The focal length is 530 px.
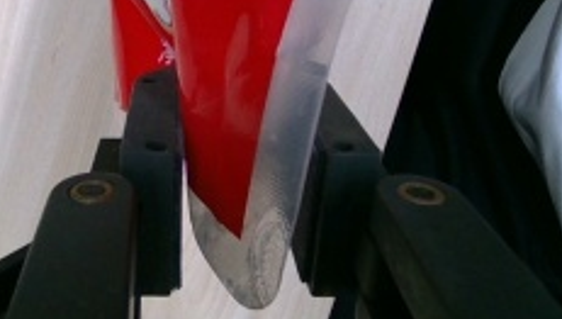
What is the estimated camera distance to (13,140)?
0.253 m

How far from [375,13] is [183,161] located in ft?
0.707

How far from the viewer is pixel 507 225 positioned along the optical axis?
377mm

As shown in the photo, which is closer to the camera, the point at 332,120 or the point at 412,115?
the point at 332,120

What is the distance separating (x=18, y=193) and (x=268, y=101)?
0.743ft

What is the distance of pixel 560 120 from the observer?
335 mm

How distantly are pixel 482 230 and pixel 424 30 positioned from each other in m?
0.344

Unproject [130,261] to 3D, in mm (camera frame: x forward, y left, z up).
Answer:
(62, 18, -12)

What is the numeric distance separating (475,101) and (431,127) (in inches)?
1.32

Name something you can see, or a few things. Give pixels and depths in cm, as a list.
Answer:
- pouch (227,6): 7.3 cm

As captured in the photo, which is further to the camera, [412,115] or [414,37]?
[412,115]

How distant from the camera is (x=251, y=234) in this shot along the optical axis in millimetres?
87

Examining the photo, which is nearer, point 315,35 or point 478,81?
point 315,35

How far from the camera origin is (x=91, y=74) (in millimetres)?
258

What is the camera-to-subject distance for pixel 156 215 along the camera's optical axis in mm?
84

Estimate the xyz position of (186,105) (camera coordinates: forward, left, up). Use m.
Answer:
(0.089, 0.016, 0.009)

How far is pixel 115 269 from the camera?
60 mm

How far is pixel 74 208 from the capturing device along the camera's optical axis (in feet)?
0.229
